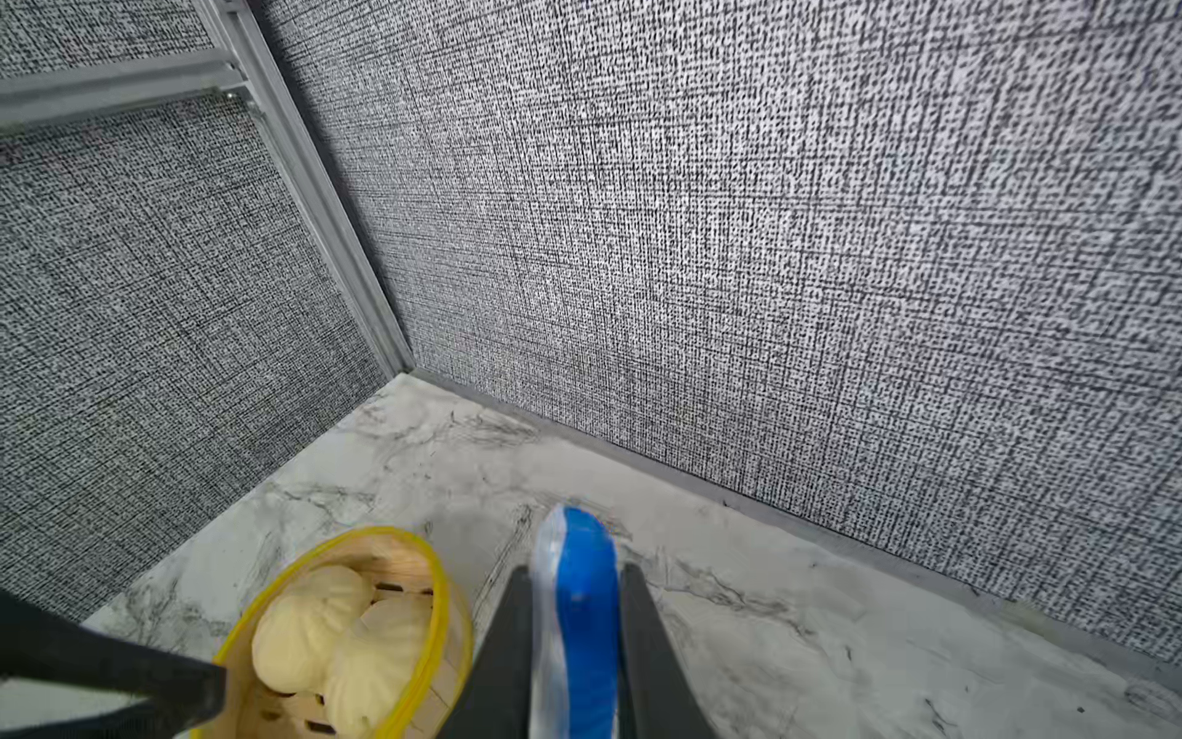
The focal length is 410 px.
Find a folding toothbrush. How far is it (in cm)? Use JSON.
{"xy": [579, 640], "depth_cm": 7.7}
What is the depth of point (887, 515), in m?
0.301
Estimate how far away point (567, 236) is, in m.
0.367
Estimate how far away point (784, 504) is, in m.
0.351
